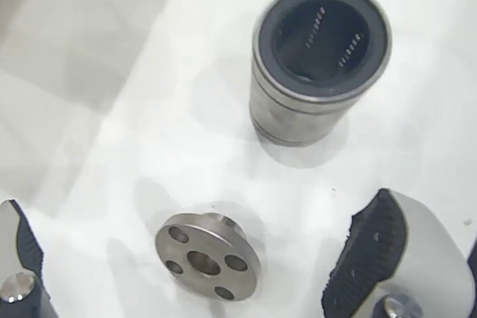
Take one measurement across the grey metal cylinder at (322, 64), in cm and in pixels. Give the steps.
Real span ~ 4.8 cm
Opposite edges: (252, 61), (385, 68)
Span in the image = sqrt((385 - 252)**2 + (68 - 61)**2) = 133 px
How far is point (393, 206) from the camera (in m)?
0.085
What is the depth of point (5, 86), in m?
0.225
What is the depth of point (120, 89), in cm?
21.0
